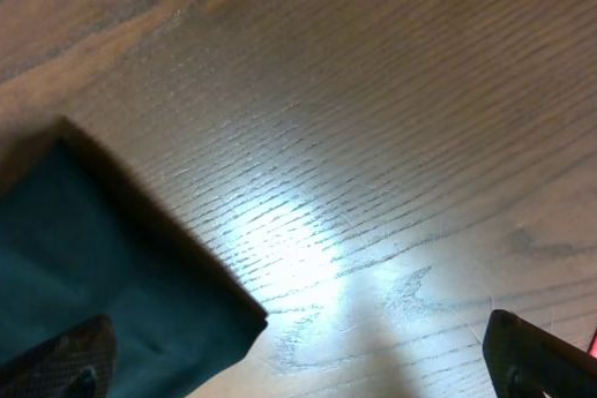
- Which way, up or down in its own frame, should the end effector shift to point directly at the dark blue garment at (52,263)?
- In the gripper's frame, the vertical direction toward the dark blue garment at (52,263) is down.
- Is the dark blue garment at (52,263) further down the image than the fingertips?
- No.
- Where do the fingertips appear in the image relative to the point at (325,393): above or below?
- The fingertips appear above the point at (325,393) in the image.
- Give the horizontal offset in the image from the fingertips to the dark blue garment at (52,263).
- With respect to the gripper tips, the lateral displacement of the dark blue garment is 13.8 centimeters left.
